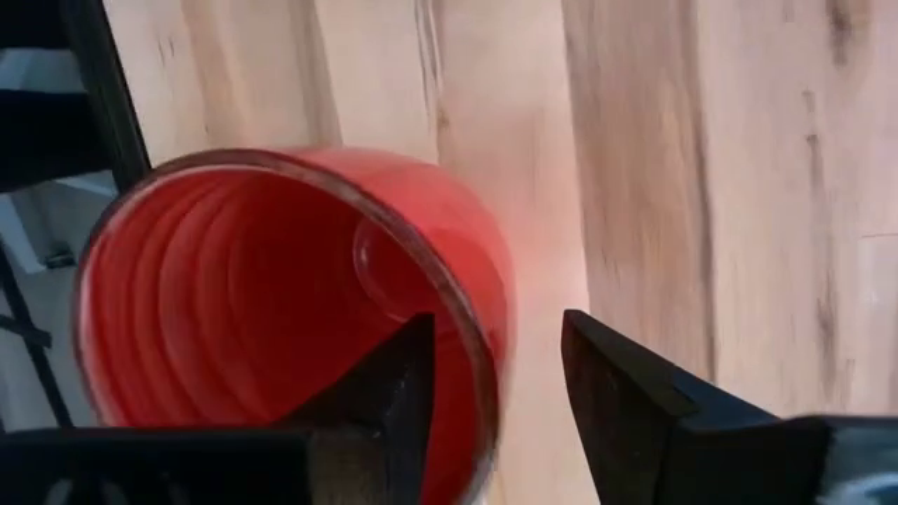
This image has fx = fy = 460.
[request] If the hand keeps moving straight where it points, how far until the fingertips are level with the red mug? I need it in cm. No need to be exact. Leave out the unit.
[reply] 4
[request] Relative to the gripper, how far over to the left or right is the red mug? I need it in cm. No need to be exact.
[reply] 7 left
